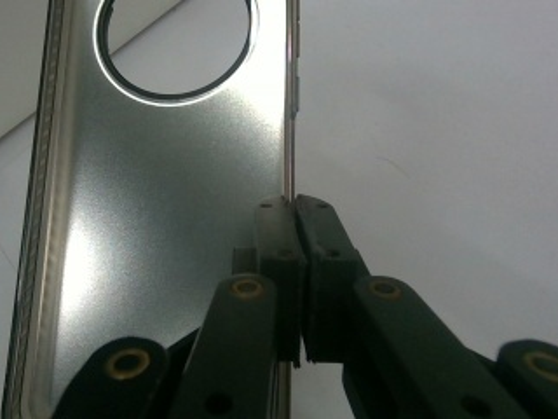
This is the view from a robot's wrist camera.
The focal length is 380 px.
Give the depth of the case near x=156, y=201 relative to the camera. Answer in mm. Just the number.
99
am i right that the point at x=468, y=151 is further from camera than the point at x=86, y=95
yes
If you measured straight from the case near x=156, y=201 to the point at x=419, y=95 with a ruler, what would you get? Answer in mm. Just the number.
189
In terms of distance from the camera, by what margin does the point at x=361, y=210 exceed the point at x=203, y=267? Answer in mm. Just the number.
108
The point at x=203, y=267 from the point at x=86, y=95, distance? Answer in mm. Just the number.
59
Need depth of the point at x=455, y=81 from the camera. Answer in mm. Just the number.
233
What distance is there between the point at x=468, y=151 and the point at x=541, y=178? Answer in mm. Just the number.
37
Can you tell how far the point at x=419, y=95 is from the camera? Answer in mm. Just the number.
232
